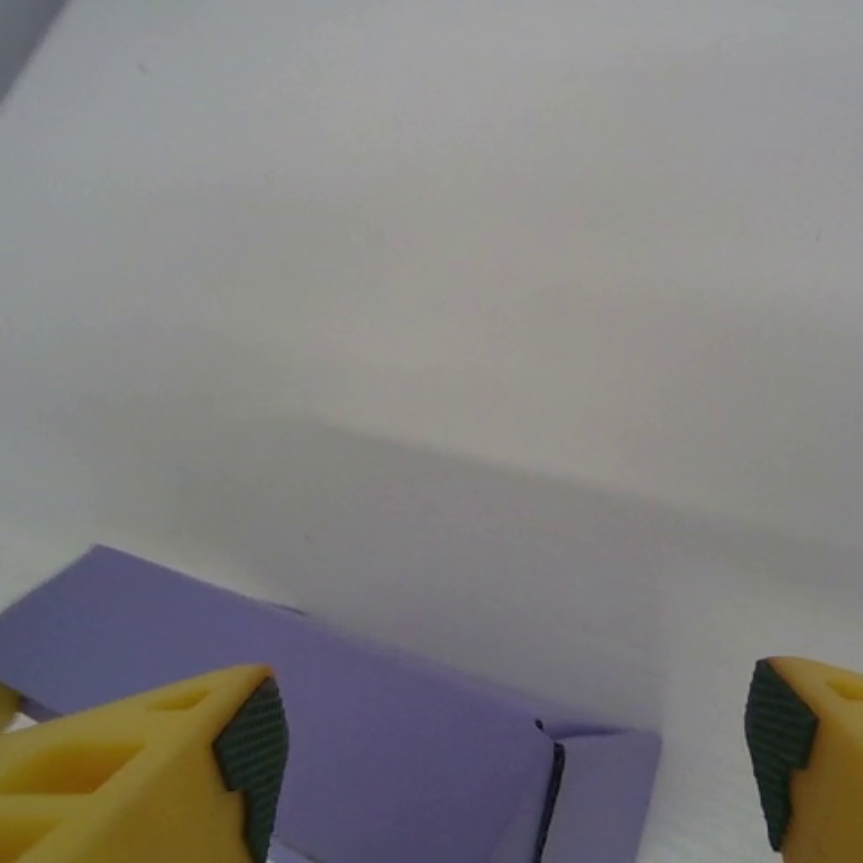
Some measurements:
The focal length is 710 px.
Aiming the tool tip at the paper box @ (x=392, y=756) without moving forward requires 2.5 cm to the left and 4.6 cm down.
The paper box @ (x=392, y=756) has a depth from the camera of 13.9 cm.
